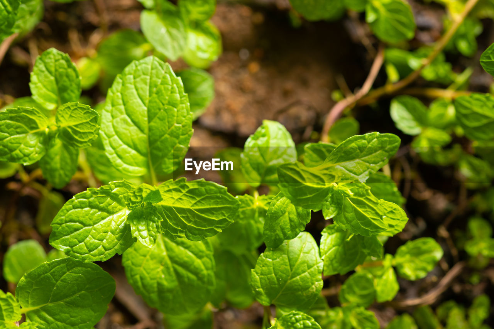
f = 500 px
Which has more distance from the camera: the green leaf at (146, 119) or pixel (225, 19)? pixel (225, 19)
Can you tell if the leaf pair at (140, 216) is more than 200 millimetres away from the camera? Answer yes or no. No.
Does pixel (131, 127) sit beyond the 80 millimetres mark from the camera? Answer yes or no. Yes.
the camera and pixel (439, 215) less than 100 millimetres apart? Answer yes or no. No.
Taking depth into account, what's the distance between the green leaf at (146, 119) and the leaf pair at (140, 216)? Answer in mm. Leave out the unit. 33
